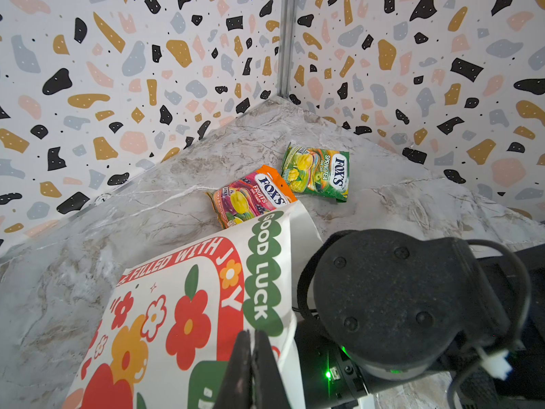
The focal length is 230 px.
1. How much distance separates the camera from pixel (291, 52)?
Looking through the camera, pixel (291, 52) is about 72.1 cm away.
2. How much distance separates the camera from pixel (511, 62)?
Looking through the camera, pixel (511, 62) is about 46.5 cm away.
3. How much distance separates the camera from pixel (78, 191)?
Looking through the camera, pixel (78, 191) is about 45.9 cm away.
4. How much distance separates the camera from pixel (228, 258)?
Looking through the camera, pixel (228, 258) is about 16.1 cm away.
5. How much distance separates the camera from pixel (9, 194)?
Looking through the camera, pixel (9, 194) is about 37.2 cm away.
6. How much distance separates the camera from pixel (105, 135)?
Looking through the camera, pixel (105, 135) is about 45.2 cm away.
